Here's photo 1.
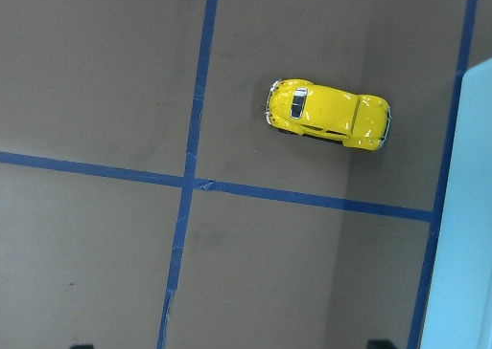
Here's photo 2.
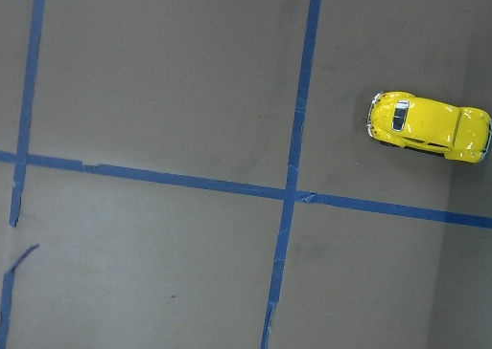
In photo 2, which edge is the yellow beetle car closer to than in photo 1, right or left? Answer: Right
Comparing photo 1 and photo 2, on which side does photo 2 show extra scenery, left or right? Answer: Left
